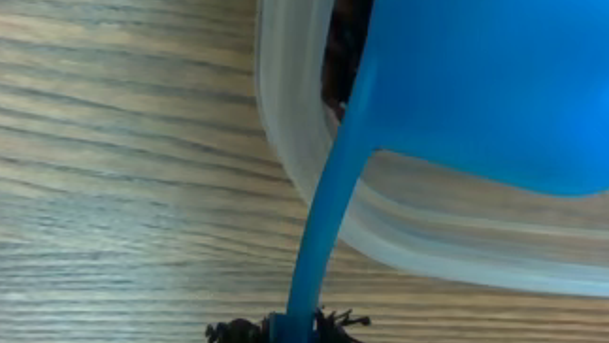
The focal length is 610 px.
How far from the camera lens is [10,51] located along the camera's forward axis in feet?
0.536

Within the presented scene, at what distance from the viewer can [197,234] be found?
0.198 m

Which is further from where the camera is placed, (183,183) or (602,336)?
(602,336)

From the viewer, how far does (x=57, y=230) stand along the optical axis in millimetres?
191

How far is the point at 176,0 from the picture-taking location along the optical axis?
0.533 feet

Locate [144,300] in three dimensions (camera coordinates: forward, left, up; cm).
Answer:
(20.7, 5.3, -4.3)

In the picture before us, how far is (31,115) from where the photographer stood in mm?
173

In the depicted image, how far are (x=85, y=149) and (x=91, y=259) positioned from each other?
0.039 meters

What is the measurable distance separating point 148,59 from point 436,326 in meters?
0.141

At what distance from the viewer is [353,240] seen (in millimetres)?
201

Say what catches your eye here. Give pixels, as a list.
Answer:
- tub (304, 42)

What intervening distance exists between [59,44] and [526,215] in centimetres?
15.8

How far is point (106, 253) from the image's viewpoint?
19.7 centimetres

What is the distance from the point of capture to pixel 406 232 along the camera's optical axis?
0.205m

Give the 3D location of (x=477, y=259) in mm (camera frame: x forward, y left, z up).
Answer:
(216, -61, -30)

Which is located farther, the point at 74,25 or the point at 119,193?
the point at 119,193

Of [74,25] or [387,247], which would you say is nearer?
[74,25]

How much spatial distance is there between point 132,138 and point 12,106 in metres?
0.034
